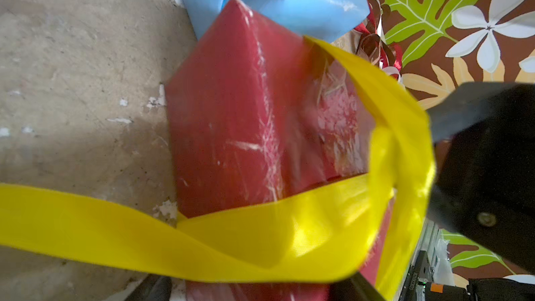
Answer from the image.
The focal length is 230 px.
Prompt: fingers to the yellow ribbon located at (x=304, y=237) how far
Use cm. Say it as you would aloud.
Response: Three centimetres.

